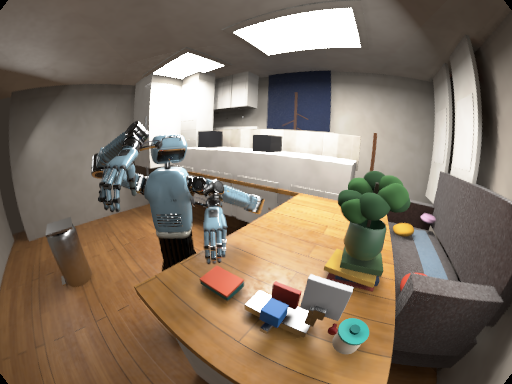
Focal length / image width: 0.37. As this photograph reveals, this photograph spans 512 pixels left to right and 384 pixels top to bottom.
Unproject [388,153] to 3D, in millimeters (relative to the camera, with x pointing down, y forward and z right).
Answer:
(-600, 2402, 2064)

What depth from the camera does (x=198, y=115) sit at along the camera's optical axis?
3.01 metres

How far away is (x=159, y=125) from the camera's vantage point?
2991 millimetres

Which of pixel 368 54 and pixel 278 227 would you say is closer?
pixel 278 227

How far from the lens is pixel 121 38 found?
1.25 m

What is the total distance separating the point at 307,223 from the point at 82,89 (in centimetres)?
438.6

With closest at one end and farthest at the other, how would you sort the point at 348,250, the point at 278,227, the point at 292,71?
the point at 348,250, the point at 278,227, the point at 292,71

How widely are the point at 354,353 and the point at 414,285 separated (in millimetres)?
454

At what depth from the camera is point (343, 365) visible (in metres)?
0.33

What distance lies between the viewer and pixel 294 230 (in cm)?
115.7

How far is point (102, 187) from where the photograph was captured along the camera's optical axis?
1.203 feet

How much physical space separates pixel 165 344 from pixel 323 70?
160.28 inches

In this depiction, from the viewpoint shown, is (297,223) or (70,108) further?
(70,108)

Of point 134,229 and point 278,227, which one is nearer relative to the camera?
point 278,227

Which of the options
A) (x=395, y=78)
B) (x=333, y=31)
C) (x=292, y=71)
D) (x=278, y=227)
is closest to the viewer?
(x=278, y=227)

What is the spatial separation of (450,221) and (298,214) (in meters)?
1.53

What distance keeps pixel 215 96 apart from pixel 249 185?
7.727 feet

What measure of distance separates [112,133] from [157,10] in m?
2.93

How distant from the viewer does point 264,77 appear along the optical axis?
3275 mm

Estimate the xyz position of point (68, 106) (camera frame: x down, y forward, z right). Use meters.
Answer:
(-1.600, 2.011, -3.508)

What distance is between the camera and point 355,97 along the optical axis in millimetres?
2483

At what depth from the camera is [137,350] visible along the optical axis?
3.027 feet

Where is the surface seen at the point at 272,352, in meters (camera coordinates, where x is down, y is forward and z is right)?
(0.455, 0.399, 0.047)
